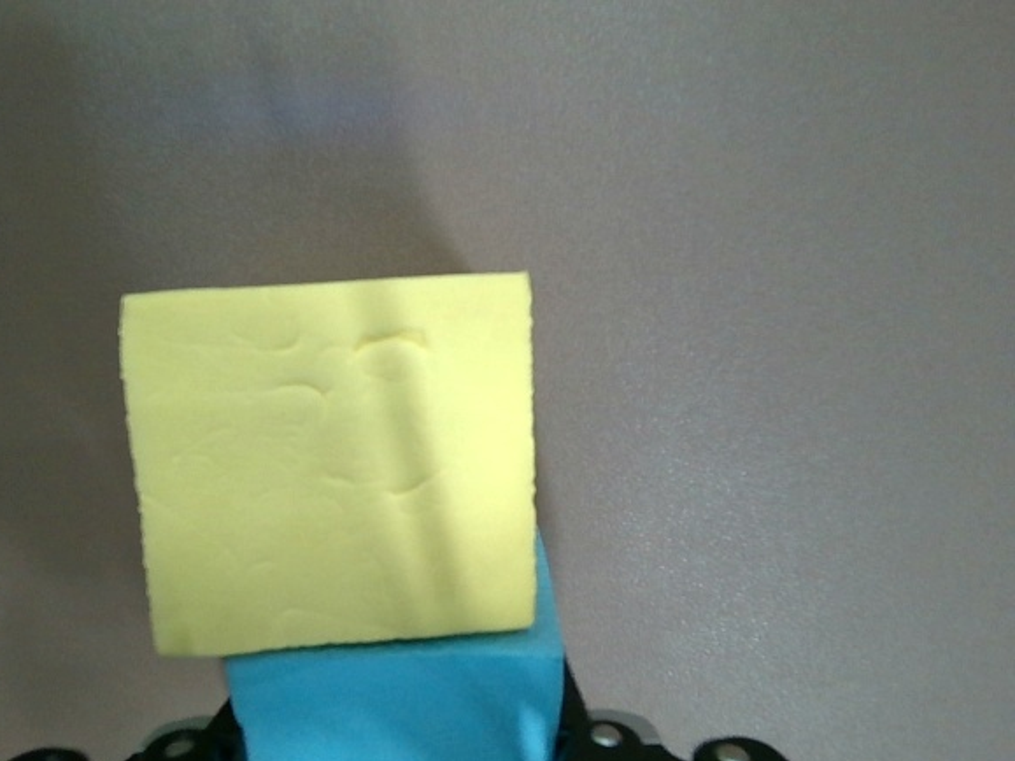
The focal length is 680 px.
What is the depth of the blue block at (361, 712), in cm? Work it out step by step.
Physical span ≈ 5.6 cm
Opposite edges: (243, 728), (561, 685)
Apparent span = √((561 − 243)² + (728 − 685)²) = 321 px
Distance from the camera = focal length × physical span ÷ apparent span = 680 × 5.6 ÷ 321 = 11.9 cm
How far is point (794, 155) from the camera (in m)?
0.154
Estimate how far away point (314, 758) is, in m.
0.119
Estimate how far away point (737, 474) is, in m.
0.166
